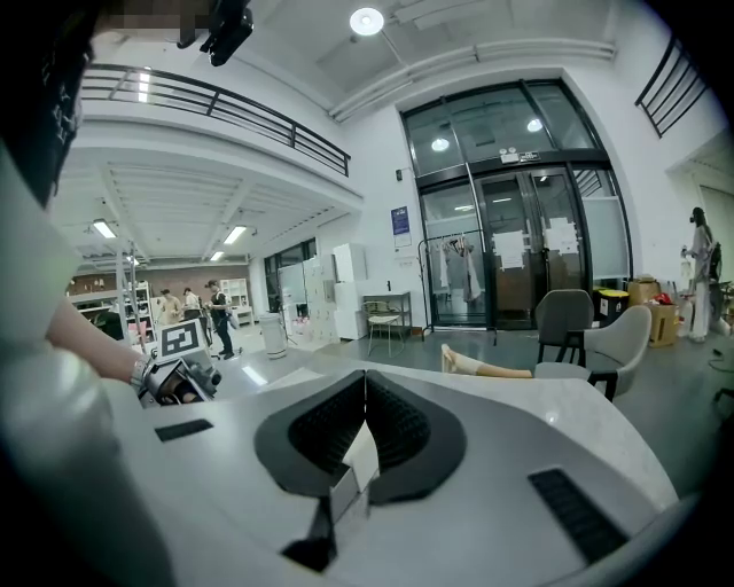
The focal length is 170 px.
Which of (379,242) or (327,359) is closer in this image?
(327,359)

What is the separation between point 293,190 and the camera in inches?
82.48

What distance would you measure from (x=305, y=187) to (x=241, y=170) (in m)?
0.840

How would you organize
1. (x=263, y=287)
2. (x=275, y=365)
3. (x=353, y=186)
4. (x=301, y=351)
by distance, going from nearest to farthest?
(x=275, y=365)
(x=301, y=351)
(x=353, y=186)
(x=263, y=287)

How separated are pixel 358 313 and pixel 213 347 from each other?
11.750 feet

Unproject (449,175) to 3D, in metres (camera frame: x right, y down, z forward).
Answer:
(1.316, -1.836, 2.379)

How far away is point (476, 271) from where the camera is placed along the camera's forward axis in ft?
7.820

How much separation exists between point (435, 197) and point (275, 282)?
15.103 feet

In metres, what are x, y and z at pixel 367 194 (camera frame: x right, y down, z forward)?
(-0.007, -1.757, 2.988)

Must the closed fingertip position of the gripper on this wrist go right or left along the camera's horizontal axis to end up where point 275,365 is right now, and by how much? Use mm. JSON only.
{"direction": "left", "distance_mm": 332}

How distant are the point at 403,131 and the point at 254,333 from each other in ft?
20.425

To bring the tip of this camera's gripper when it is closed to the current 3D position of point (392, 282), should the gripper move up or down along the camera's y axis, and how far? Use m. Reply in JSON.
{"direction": "up", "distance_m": 0.158}

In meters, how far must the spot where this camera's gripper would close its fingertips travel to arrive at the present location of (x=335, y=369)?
0.454

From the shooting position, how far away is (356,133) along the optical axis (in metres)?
2.970

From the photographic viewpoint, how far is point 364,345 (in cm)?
253.2

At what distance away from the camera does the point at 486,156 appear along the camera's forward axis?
6.722 feet

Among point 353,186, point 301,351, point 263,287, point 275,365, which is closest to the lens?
point 275,365

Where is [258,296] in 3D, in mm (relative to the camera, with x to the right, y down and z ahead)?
(-3292, 228, 4722)

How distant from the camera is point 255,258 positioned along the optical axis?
472.1 cm

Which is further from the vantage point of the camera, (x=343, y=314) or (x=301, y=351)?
(x=343, y=314)

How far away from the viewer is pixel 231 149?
1.246 meters

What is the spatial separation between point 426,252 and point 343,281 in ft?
4.888

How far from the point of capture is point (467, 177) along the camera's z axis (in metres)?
2.254

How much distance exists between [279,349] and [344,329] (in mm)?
2386

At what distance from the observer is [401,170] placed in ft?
8.472

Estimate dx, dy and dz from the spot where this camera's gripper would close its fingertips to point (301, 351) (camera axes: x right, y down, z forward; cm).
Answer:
(-27.9, 21.5, 58.5)

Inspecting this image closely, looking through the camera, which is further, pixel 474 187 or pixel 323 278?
pixel 323 278
